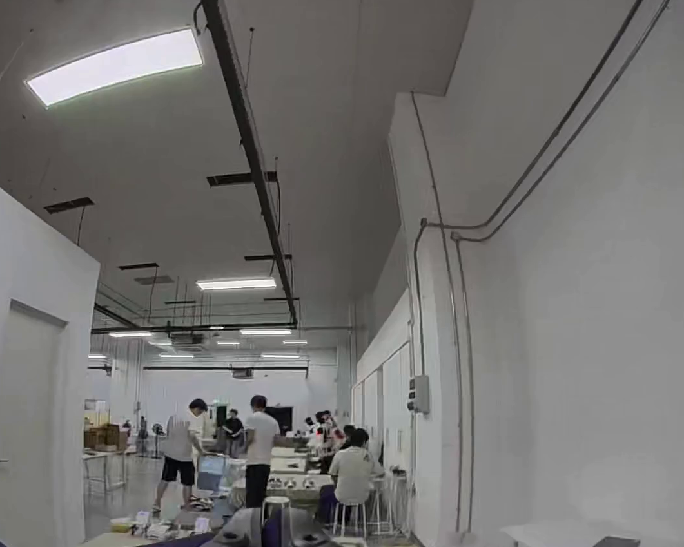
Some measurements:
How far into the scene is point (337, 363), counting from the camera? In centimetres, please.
Around 579.4 centimetres.
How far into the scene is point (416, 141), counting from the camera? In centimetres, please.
Around 357.6 centimetres.
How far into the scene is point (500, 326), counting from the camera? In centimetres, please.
Around 276.1 centimetres.
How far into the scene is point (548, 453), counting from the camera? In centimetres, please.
Around 196.0 centimetres.
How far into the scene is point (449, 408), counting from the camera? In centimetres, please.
Around 298.7 centimetres.
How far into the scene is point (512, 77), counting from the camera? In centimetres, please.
Around 253.6 centimetres.
